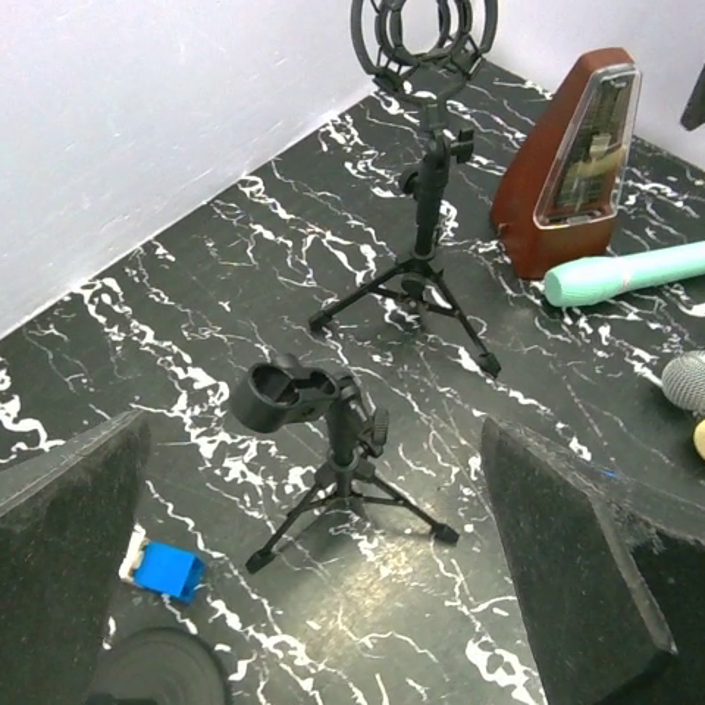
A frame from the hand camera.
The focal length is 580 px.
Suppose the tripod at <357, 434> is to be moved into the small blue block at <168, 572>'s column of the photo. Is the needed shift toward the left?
Yes.

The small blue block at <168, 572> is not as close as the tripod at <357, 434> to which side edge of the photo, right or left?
Right.

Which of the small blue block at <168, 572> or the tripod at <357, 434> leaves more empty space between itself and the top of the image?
The small blue block.

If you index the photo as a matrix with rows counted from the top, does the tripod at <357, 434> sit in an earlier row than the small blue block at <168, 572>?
Yes.

